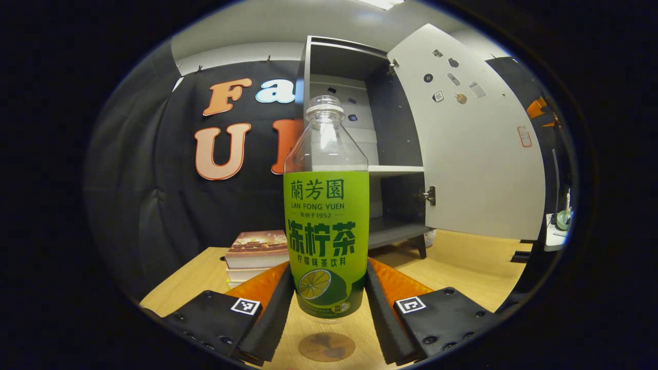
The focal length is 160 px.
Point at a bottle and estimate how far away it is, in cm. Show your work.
Position in the image: (325, 165)
Edges: (284, 210), (368, 208)
Span in pixels = sqrt((368 - 284)^2 + (210 - 208)^2) = 84 px
Real span ≈ 5.3 cm
Depth = focal length * real span / span in pixels = 160 * 5.3 / 84 = 10.1 cm
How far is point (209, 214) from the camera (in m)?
0.675
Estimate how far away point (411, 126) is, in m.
0.463
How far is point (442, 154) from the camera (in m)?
0.344
